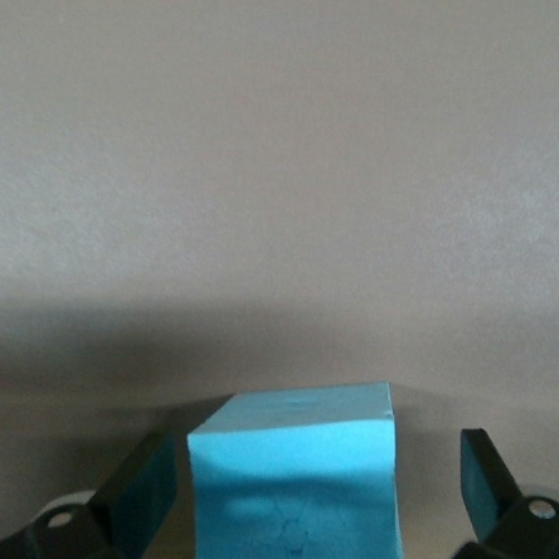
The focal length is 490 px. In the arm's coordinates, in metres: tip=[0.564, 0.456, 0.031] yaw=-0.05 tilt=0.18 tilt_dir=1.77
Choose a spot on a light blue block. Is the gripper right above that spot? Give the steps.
Light blue block: pixel (293, 471)
Where the gripper would land: (318, 436)
Error right in the image ≈ -0.004 m
Error up in the image ≈ -0.001 m
Image right, in the arm's axes = (cos(yaw), sin(yaw)) = (cos(-0.05), sin(-0.05)) = (0.999, -0.050)
Image up, in the arm's axes = (-sin(yaw), cos(yaw)) = (0.050, 0.999)
Move = error right × image right + error up × image up = -0.004 × (0.999, -0.050) + (-0.001) × (0.050, 0.999) = (-0.004, -0.001) m
Target = tip + move = (0.564, 0.456) + (-0.004, -0.001) = (0.560, 0.455) m
Distance to move = √((-0.004)² + (-0.001)²) = 0.004 m
Lined up (within 0.02 m)? 0.004 < 0.02, so yes
